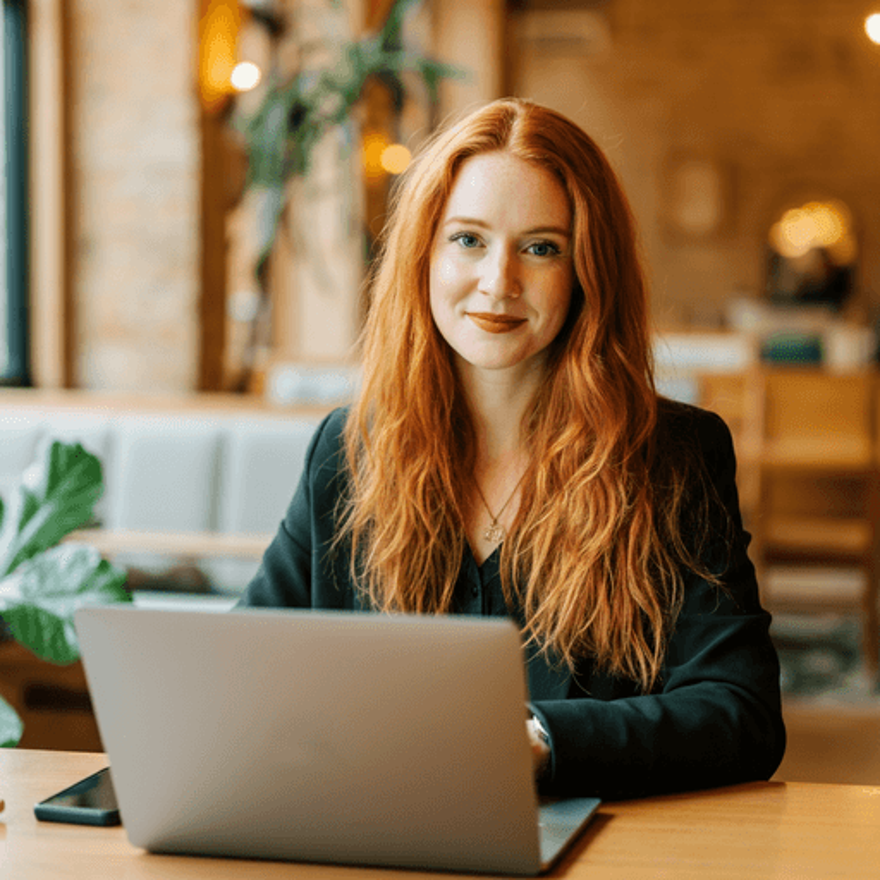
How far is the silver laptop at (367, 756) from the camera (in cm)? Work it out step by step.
Opposite edges: (110, 778), (597, 801)
Physical span across the line of sight ≈ 30.4 cm
Span in pixels = sqrt((597 - 110)^2 + (801 - 778)^2) = 488 px
Focal length ≈ 1180 px
Depth = focal length * physical span / span in pixels = 1180 * 30.4 / 488 = 73.5 cm
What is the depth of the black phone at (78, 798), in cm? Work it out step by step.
Opposite edges: (33, 810), (119, 810)
Physical span across the line of sight ≈ 6.4 cm
Span in pixels = 119 - 33 = 86 px
Depth = focal length * physical span / span in pixels = 1180 * 6.4 / 86 = 87.8 cm
